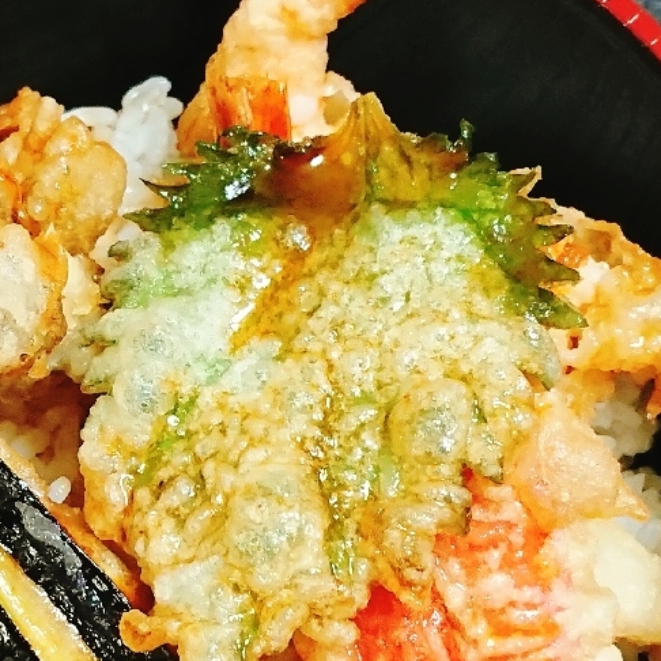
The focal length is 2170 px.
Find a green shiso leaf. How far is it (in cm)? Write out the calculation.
Location: (381, 184)
Edge pixels: (170, 167), (561, 233)
Span in the image = √((561 − 170)² + (233 − 167)²) = 397 px
Real span ≈ 4.8 cm
Distance = focal length × real span ÷ span in the image = 2170 × 4.8 ÷ 397 = 26.2 cm
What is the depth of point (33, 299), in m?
0.264
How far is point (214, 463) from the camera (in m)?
0.255
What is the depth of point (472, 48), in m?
0.287
